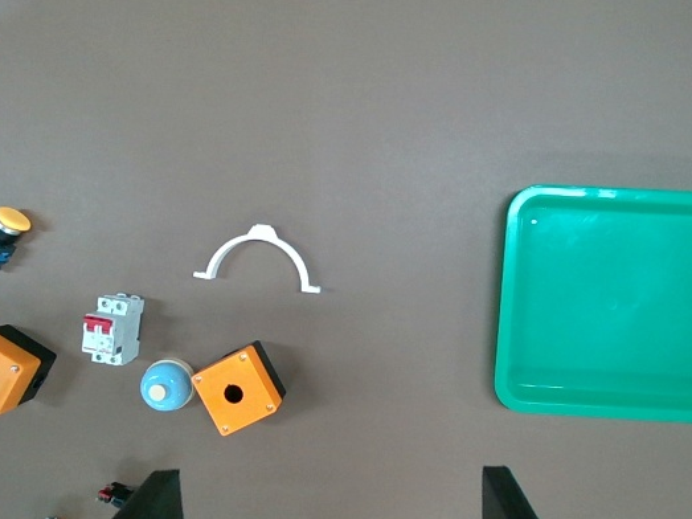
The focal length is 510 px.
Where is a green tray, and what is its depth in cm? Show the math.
Pixel: (508, 303)
Endpoints: (637, 419), (649, 189)
Apparent size = √((649 - 637)² + (419 - 189)²) = 230 px
Real size ≈ 26.5 cm
Distance = focal length × real size / apparent size = 510 × 26.5 / 230 = 58.8 cm
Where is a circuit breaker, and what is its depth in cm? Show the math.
Pixel: (114, 331)
Endpoints: (107, 364), (115, 295)
Apparent size = √((115 - 107)² + (364 - 295)²) = 69 px
Real size ≈ 8.1 cm
Distance = focal length × real size / apparent size = 510 × 8.1 / 69 = 59.9 cm
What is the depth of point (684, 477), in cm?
62.5
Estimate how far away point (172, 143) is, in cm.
61.2
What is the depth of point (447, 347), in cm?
62.3
